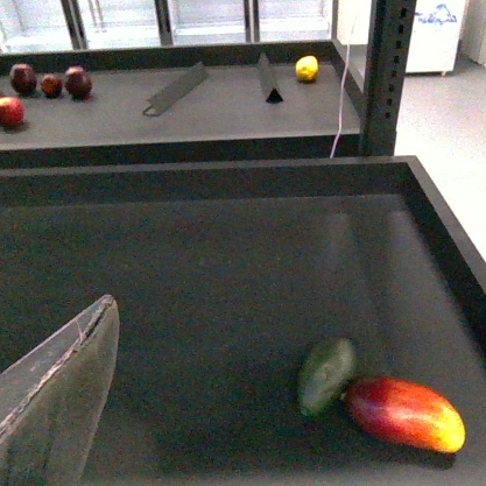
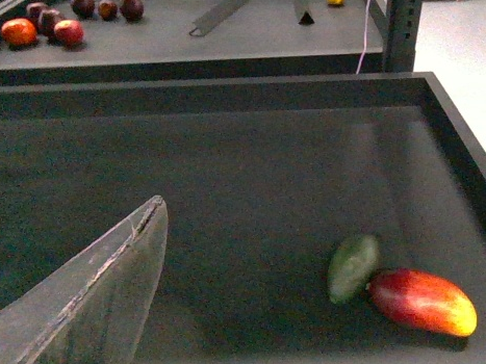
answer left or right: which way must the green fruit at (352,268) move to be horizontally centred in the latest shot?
left
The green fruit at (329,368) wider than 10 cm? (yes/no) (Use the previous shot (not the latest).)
No
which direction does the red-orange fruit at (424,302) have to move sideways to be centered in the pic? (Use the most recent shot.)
left
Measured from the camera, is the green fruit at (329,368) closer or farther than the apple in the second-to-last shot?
closer
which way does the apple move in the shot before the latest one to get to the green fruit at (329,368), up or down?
down
